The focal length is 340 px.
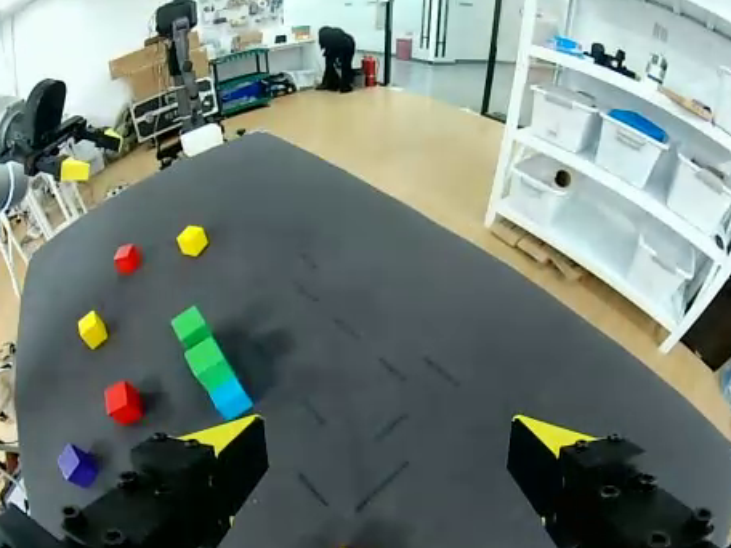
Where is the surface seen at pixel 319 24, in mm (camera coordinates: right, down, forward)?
(-663, -3163, 3414)

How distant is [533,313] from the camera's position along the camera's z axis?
35.5 cm

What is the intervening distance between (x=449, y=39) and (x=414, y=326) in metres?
3.873

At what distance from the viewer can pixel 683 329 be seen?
941 millimetres

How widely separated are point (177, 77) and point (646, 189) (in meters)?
2.928

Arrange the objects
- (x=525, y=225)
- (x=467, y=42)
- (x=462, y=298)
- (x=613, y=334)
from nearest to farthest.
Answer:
1. (x=462, y=298)
2. (x=613, y=334)
3. (x=525, y=225)
4. (x=467, y=42)

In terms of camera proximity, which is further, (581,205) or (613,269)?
(581,205)

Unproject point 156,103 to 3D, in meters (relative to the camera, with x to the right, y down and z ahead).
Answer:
(-2.258, -1.848, 2.769)

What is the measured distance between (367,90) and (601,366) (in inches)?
164.98

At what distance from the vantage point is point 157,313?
1.232 feet

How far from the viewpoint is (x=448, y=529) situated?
201 mm

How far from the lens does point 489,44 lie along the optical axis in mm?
2705

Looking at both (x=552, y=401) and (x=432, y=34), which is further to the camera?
(x=432, y=34)

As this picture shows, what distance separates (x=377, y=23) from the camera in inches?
128.59

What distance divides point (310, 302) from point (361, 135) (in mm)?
2528

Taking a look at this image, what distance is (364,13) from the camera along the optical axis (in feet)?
10.660

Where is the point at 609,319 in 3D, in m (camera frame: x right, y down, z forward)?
(1.067, 0.182, 1.199)

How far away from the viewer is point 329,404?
11.40 inches

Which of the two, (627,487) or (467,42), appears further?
(467,42)

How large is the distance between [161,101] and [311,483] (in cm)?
390.9

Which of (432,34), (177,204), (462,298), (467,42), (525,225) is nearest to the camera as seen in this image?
(462,298)

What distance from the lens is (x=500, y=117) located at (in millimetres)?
2960

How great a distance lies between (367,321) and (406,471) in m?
0.164
